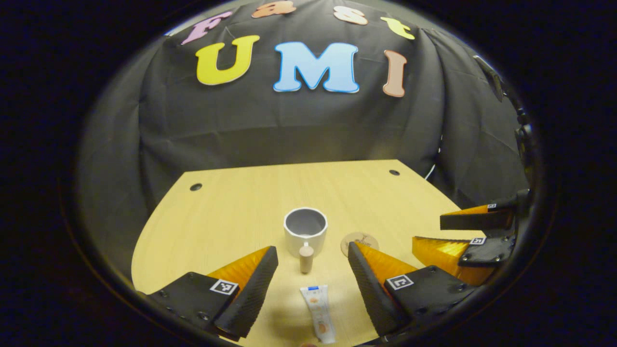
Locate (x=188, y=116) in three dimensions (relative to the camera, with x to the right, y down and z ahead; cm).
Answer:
(-54.6, -31.1, 49.1)

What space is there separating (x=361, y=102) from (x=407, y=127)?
11.63 inches

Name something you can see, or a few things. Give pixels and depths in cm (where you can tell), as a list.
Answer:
- white cup (306,231)
- round coaster (359,240)
- toothpaste (319,313)
- counter (231,212): 42.5 cm

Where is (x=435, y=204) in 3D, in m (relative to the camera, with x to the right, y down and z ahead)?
(0.524, 0.130, 0.466)

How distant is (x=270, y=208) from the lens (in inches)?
17.94

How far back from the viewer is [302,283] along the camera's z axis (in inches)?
9.64

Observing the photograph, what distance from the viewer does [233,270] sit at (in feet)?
0.271

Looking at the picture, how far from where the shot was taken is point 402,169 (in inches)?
29.40

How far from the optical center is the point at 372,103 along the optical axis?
1.991 feet

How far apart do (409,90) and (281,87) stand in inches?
25.33

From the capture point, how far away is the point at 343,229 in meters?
0.390

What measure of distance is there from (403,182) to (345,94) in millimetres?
523

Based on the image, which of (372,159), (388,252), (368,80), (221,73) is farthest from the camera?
(372,159)

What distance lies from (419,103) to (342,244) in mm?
826

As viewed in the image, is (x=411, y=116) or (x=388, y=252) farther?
(x=411, y=116)

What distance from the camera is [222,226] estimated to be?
1.203 ft

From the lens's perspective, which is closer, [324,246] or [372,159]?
[324,246]

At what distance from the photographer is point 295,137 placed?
630 millimetres
